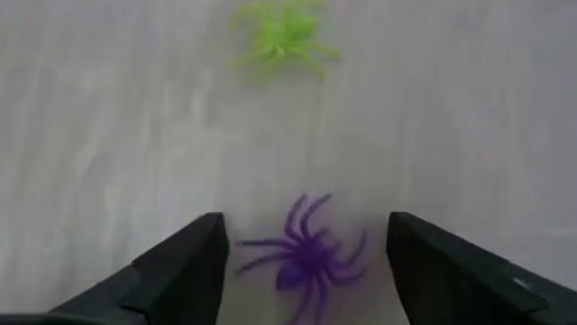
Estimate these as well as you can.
Q1. Who is nearer to the camera, the purple spider at (303, 260) or the light green spider at (283, 35)?
A1. the purple spider

Q2. How much distance separates the camera from pixel (321, 181)? A rough figure will do.
A2. 0.11 m

Q3. For the log: distance between pixel (321, 181) and the light green spider at (283, 35)? A rough figure will do.
A3. 0.05 m

Q4. Is the camera more than 0.2 m away from pixel (316, 36)?
A4. no

